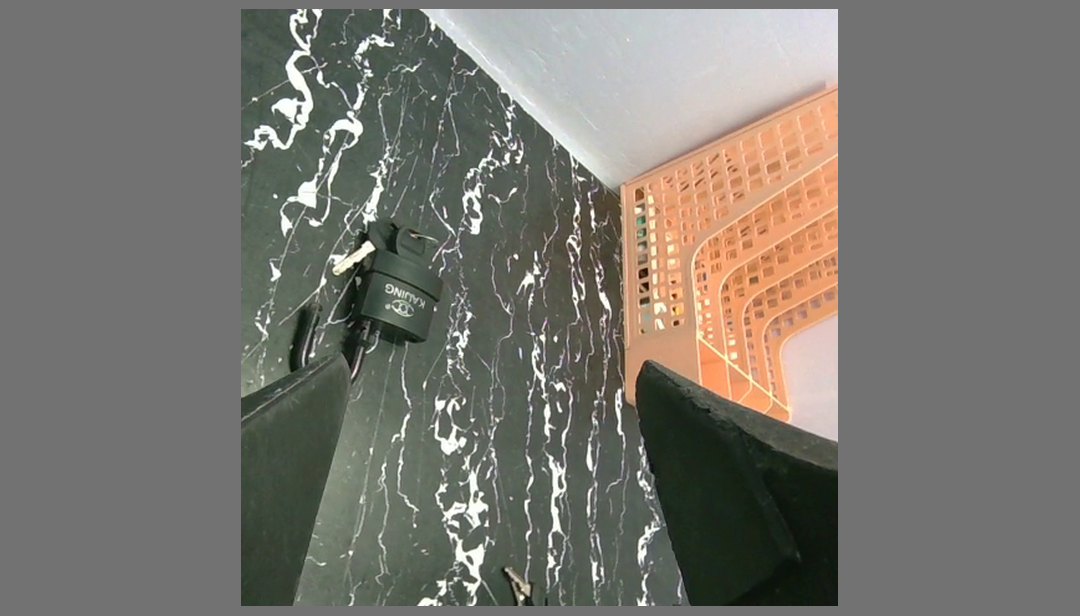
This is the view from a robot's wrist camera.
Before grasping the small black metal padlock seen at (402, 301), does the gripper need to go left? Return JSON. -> {"result": true}
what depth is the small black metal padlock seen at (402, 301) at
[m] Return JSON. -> {"result_m": 0.32}
